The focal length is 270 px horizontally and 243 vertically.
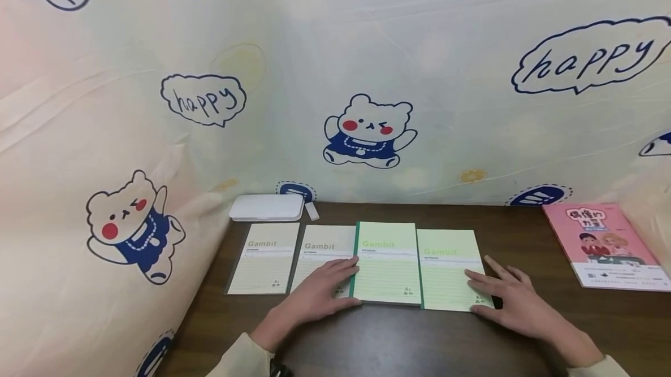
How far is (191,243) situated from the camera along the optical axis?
600mm

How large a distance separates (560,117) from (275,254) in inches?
26.59

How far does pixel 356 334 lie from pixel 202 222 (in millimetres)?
465

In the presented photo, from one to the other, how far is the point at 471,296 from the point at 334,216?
374 mm

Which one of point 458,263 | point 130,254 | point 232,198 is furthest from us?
point 232,198

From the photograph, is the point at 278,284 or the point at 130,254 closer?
the point at 130,254

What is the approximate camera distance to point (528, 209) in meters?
0.69

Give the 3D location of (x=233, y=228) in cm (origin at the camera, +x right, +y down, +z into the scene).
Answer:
(-28.9, 12.8, 77.0)

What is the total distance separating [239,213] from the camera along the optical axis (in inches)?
31.33

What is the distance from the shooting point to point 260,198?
813 millimetres

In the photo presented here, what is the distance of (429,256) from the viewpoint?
0.61 m

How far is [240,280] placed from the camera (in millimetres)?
640

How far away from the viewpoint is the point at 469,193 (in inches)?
26.17

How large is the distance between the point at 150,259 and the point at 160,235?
0.08m

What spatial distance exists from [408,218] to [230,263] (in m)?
0.47

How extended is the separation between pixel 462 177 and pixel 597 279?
0.36m

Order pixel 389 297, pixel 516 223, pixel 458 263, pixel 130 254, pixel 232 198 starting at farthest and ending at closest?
1. pixel 232 198
2. pixel 516 223
3. pixel 458 263
4. pixel 389 297
5. pixel 130 254

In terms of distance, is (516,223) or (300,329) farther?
(516,223)

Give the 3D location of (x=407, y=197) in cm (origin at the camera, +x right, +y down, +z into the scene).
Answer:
(19.7, 2.7, 71.5)

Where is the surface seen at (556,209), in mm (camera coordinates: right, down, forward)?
(568, 59, 657)

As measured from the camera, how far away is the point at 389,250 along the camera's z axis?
0.61 m

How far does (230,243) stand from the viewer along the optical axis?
0.73 m

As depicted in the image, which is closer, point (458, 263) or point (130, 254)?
point (130, 254)
